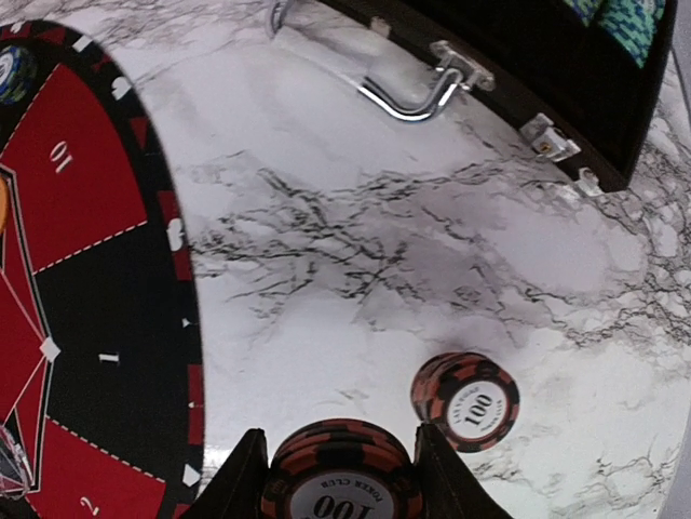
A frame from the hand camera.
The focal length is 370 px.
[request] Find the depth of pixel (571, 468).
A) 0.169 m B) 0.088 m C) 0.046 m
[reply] A)
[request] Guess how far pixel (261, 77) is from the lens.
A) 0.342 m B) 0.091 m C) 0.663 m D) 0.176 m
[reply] D)
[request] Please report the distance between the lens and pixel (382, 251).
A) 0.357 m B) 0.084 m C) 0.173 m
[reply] C)
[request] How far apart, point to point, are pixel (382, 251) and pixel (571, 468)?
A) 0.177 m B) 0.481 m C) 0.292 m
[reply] A)
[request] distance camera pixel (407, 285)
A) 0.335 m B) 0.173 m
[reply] B)
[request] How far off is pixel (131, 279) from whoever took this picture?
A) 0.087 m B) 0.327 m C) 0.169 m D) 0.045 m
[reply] C)
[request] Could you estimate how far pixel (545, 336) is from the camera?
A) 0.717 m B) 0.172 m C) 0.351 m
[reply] B)
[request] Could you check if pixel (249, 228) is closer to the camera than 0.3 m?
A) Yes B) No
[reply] A)
